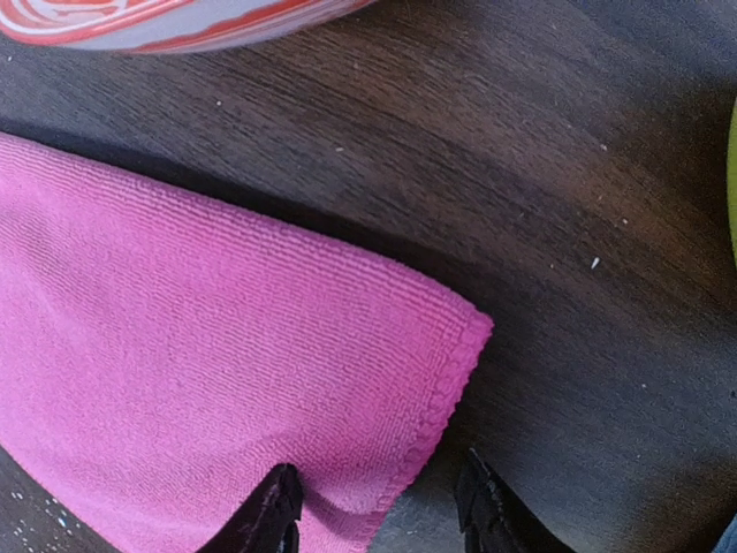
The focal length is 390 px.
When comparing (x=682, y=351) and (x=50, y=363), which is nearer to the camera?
(x=682, y=351)

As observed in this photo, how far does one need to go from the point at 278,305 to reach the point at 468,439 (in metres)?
0.059

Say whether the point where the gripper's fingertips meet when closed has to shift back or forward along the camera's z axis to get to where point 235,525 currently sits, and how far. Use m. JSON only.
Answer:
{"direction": "back", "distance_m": 0.030}

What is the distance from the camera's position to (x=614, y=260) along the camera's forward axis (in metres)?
0.084

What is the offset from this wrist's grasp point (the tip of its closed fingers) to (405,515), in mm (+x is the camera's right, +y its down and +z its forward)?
(8, 15, 6)

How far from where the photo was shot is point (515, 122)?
0.083 meters

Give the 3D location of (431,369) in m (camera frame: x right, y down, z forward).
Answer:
(0.013, 0.022, 0.088)

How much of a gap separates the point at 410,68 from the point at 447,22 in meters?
0.016

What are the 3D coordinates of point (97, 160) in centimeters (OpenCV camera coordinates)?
(-8.6, -3.5, 9.7)

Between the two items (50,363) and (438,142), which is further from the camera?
(50,363)

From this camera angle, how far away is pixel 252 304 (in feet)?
0.300

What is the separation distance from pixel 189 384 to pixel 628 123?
0.136 m

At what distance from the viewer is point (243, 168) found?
0.092 m

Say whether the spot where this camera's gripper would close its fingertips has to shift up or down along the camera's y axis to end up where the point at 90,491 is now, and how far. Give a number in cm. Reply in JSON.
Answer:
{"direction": "down", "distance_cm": 3.3}

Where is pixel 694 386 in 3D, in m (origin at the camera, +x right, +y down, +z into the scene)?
(0.094, 0.033, 0.084)

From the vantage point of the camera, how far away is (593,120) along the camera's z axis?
0.265 feet

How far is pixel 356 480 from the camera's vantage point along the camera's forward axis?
3.78 inches

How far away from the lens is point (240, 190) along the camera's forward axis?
0.305 feet

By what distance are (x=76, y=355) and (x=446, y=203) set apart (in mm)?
127

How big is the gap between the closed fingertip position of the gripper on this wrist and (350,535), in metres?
0.026

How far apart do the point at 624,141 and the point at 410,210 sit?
0.191ft

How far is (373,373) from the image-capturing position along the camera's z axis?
0.091 meters

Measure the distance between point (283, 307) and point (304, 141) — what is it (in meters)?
0.040

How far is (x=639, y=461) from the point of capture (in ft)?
0.289
